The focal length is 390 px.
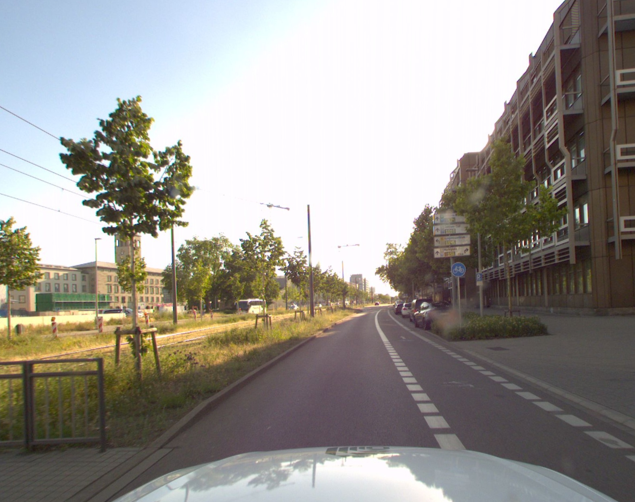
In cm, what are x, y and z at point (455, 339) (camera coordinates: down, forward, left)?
(354, 1518, -569)

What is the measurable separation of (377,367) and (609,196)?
21.3 meters

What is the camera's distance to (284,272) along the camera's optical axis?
27.4m

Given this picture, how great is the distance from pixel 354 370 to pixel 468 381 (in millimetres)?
2565

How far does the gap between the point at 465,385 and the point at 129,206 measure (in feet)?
21.8

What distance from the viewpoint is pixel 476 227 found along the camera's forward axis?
16.0 m

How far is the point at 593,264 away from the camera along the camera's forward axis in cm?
2213

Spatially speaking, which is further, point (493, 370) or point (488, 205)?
point (488, 205)

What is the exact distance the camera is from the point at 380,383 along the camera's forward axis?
6786 mm

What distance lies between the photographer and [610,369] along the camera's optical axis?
7.24 meters

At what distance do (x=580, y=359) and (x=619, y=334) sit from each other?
20.6ft

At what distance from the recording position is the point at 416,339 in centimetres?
1581

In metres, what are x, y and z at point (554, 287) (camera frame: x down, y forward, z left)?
(2.67, 27.96, -18.02)

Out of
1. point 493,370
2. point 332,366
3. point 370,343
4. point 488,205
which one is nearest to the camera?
point 493,370

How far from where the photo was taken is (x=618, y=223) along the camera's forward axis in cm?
2047

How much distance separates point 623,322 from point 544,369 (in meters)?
13.9

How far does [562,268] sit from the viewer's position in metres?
29.2

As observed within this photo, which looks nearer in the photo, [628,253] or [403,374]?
[403,374]

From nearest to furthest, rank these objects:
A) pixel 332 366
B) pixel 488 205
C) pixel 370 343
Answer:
pixel 332 366, pixel 370 343, pixel 488 205

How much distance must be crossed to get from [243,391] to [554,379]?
5.58 m

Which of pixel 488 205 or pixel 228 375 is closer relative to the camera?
pixel 228 375

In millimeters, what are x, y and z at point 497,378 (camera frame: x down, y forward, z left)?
(2401, 6985, -3483)

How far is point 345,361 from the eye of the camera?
9.68m
